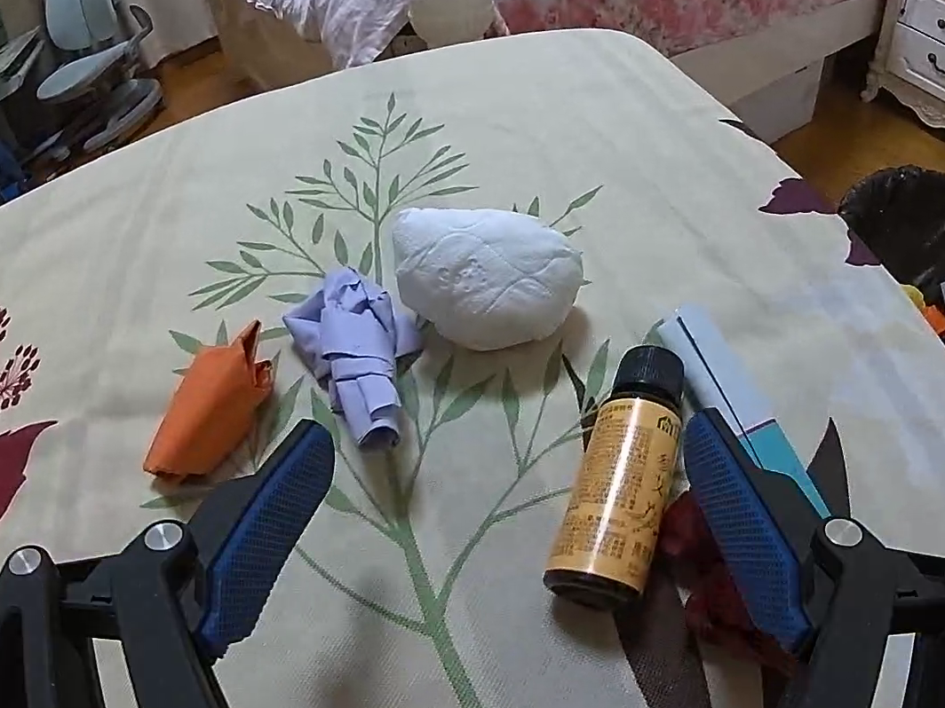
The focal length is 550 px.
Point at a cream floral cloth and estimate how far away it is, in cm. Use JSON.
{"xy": [412, 684], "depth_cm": 10.5}
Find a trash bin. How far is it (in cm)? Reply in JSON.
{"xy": [935, 227], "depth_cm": 34.9}
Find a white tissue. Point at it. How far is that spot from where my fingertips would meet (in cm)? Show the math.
Where the fingertips would meet: at (502, 423), depth ≈ 13.1 cm
White tissue: at (496, 279), depth ≈ 15.6 cm
Forward = object depth - fingertip depth = 15.6 - 13.1 = 2.5 cm
Right of the fingertips ≈ -0.1 cm
Down from the fingertips ≈ -3.5 cm
Straight-line distance = sqrt(forward^2 + right^2 + down^2) = sqrt(2.5^2 + (-0.1)^2 + (-3.5)^2) = 4.3 cm
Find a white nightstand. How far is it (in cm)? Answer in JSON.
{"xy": [931, 71], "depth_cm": 124.6}
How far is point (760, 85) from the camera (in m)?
1.081
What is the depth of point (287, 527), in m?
0.091
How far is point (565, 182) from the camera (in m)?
0.235
